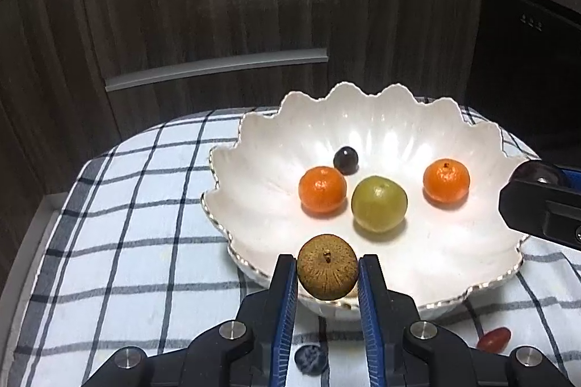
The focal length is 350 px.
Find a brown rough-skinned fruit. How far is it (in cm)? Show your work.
Pixel: (327, 266)
Opposite edges: (327, 234), (327, 301)
Size in the image = 301 − 234 = 67 px
Real size ≈ 2.2 cm
Distance from the camera = focal length × real size / size in the image = 350 × 2.2 / 67 = 11.5 cm
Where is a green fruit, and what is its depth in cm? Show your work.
Pixel: (378, 202)
Opposite edges: (372, 234), (385, 177)
Size in the image = √((385 − 372)² + (234 − 177)²) = 58 px
Real size ≈ 4.8 cm
Distance from the camera = focal length × real size / size in the image = 350 × 4.8 / 58 = 29.0 cm
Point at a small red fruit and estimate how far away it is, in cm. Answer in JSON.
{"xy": [493, 339], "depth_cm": 21.0}
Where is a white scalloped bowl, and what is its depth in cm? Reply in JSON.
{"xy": [455, 260], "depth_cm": 27.2}
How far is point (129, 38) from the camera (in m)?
0.69
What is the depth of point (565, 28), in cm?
50.7
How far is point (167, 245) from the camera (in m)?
0.29
